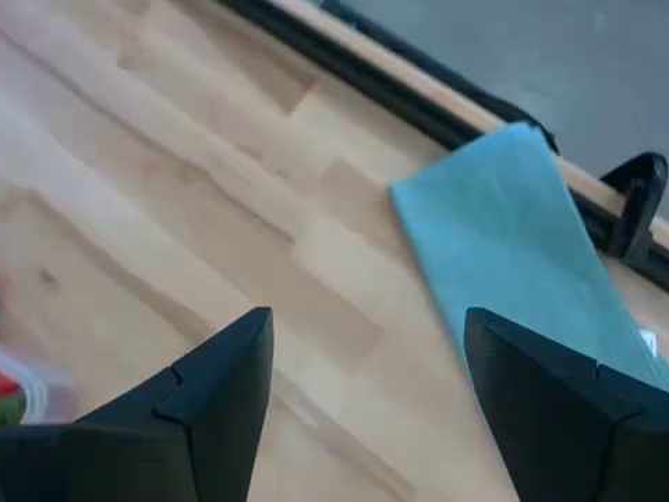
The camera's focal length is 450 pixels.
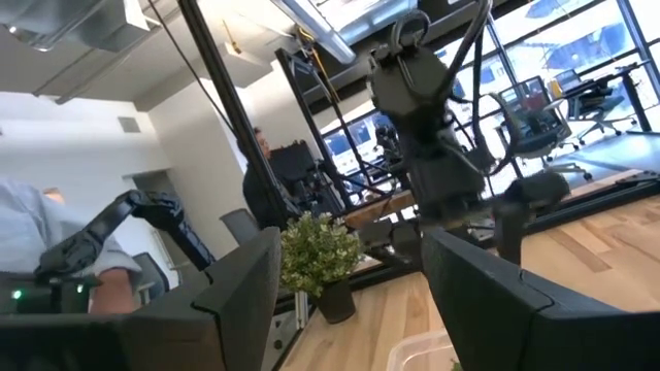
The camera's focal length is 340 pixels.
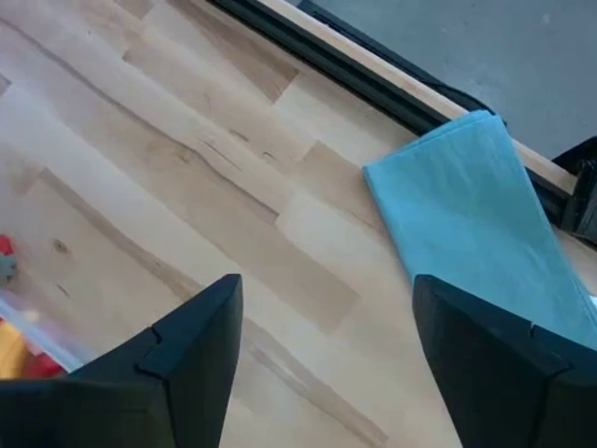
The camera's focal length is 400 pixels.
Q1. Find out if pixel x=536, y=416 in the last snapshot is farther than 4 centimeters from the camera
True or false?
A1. True

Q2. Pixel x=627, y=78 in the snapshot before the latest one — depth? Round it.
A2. 382 centimeters

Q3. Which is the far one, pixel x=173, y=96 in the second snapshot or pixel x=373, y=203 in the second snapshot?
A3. Pixel x=173, y=96 in the second snapshot

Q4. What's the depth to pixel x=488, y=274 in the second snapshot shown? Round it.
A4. 7 centimeters

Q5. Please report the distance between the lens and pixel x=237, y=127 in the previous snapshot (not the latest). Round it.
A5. 79 centimeters

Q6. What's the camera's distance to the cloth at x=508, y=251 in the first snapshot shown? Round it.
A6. 33 centimeters

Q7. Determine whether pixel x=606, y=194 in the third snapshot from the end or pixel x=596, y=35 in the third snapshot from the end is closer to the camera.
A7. Pixel x=606, y=194 in the third snapshot from the end

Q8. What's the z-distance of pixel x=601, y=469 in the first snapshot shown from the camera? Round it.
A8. 6 centimeters

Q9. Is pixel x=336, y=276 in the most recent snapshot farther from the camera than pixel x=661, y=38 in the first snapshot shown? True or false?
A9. False

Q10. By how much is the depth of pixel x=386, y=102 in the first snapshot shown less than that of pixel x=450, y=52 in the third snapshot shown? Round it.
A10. 93 centimeters

